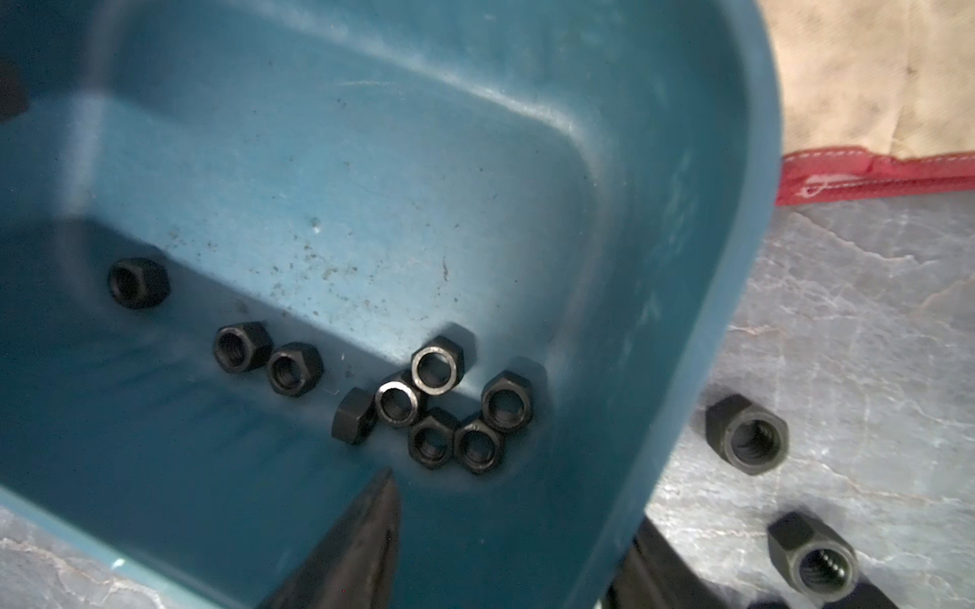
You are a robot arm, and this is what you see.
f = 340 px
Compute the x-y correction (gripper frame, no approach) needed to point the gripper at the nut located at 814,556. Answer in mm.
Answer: Right: 114 millimetres / down: 41 millimetres.
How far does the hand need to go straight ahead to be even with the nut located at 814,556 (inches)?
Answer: 0.3 inches.
